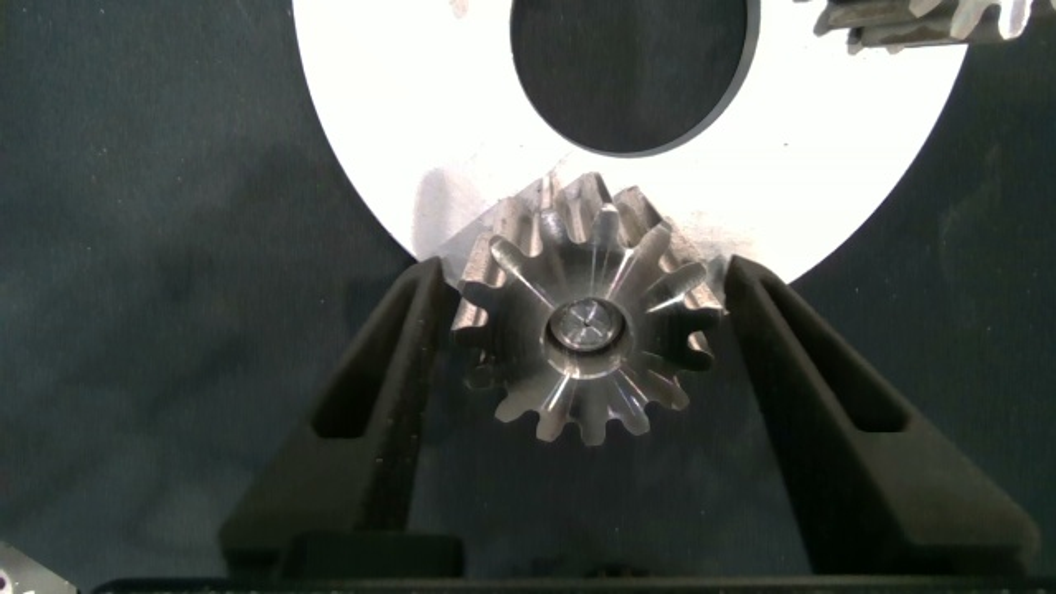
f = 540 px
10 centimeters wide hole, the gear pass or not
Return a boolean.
True
